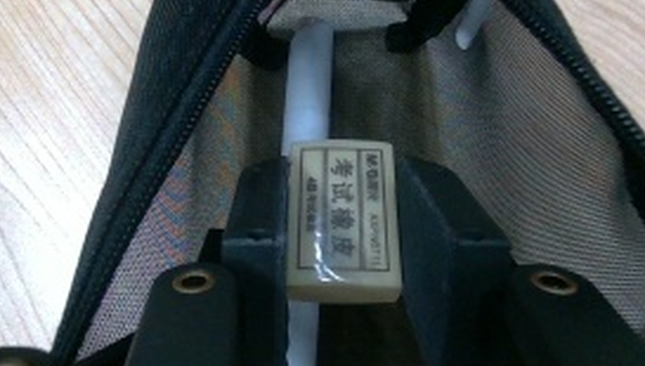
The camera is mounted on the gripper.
Quick one: the spot at (x=102, y=131) nearer the lens than the spot at (x=629, y=315)?
No
The spot at (x=93, y=95) and the spot at (x=629, y=315): distance in millimeters?
Estimated: 160 mm.
How far is the spot at (x=542, y=114) from me, looking through this camera in millimeters?
Maybe 152 mm.
what is distance of the spot at (x=29, y=201) to the camera
In millimeters, please.
It's 146 mm away.
